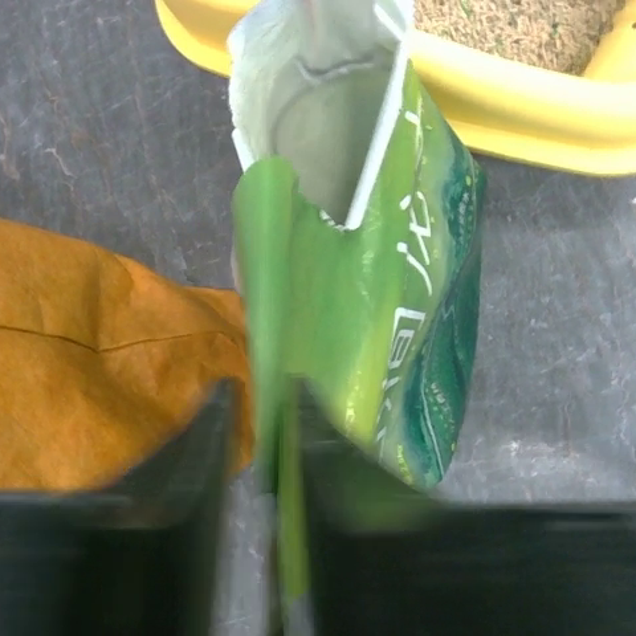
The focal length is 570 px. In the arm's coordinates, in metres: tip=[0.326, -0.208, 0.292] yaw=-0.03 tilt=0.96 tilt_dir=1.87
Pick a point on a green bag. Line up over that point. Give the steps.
Green bag: at (337, 76)
Spot straight below the gripper: (432, 349)
Offset right in the picture ~ 0.005 m (measured parallel to the ground, though from here the point appears left of the landing spot)
Offset up in the picture ~ 0.099 m
Picture right, in the arm's axes = (cos(yaw), sin(yaw)) = (cos(-0.03), sin(-0.03)) = (1.000, -0.030)
Picture up, in the arm's axes = (-sin(yaw), cos(yaw)) = (0.030, 1.000)
Move = offset right * picture right + offset up * picture up = 0.005 * (1.000, -0.030) + 0.099 * (0.030, 1.000) = (0.008, 0.099) m
Goal = tip + move = (0.326, -0.208) + (0.008, 0.099) = (0.334, -0.109) m
Distance to move = sqrt(0.008**2 + 0.099**2) = 0.099 m
Lined up before the move (within 0.02 m)? 0.099 >= 0.02, so no
